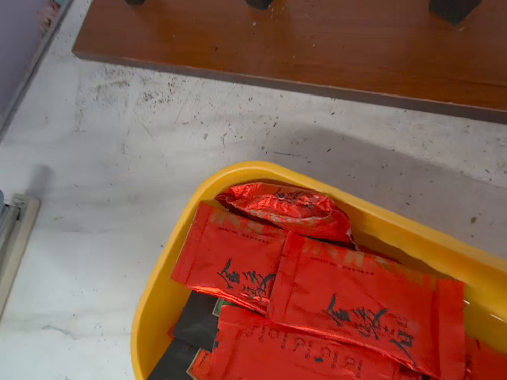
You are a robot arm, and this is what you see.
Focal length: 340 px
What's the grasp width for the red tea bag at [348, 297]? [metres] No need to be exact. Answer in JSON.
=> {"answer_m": 0.05}
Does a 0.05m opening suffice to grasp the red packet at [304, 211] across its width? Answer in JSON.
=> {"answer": true}
